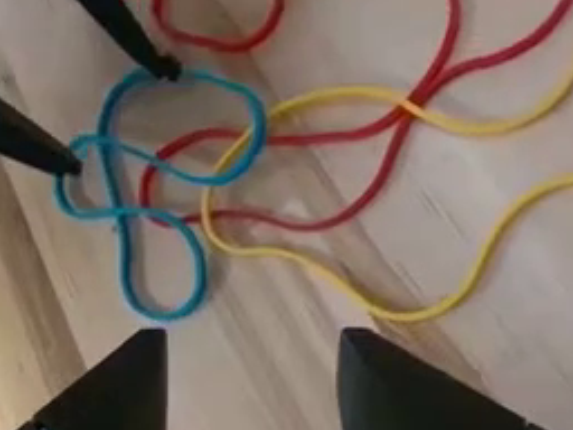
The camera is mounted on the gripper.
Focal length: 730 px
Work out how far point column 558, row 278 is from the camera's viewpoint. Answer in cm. 16.2
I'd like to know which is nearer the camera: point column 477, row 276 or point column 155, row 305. point column 477, row 276
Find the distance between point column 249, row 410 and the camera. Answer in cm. 18.5
